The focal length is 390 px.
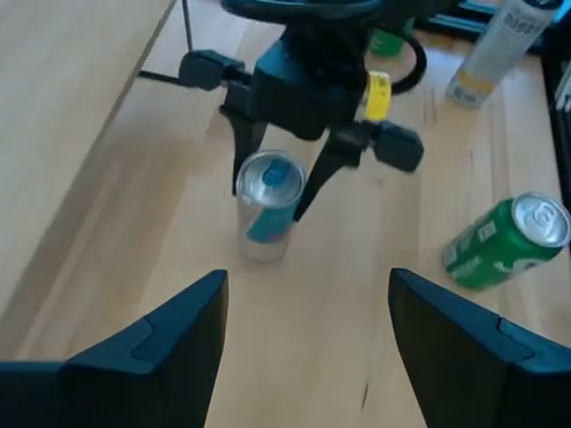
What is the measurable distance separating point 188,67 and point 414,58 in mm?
443

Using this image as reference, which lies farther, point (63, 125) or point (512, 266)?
point (512, 266)

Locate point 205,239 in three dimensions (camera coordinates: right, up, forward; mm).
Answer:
(-90, -29, 428)

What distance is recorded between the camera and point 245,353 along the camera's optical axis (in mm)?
378

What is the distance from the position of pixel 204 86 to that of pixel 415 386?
0.247 m

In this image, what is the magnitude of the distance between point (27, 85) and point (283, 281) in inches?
11.82

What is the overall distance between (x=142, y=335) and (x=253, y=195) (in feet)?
0.759

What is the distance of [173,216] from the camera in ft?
1.429

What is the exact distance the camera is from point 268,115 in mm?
237

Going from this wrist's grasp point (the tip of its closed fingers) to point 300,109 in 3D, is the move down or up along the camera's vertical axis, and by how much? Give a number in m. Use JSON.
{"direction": "up", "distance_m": 0.081}

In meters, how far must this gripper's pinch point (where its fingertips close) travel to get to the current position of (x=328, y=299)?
0.315

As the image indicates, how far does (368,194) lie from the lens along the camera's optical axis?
0.479 metres

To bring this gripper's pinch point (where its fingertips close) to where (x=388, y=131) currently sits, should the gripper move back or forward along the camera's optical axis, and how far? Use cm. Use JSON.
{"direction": "forward", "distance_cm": 15.4}

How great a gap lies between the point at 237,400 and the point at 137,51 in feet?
1.108

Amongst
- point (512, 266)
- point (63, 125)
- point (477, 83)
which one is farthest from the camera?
point (477, 83)

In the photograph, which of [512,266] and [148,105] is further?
[148,105]

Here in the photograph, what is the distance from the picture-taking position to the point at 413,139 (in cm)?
26.4

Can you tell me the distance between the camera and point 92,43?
1.132 feet

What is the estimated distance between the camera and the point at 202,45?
566mm

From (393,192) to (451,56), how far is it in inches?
11.24

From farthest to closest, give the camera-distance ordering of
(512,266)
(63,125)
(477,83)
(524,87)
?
(524,87) → (477,83) → (512,266) → (63,125)

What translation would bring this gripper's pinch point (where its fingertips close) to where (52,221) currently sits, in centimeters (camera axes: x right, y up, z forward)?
(-17.1, 1.5, 15.6)

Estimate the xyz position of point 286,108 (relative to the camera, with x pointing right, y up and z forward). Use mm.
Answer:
(0, 63, 230)

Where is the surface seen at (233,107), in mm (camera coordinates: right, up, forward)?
(-38, 78, 283)

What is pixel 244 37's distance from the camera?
58.4 centimetres

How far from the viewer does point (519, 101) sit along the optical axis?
0.586 metres

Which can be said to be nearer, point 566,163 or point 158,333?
point 158,333
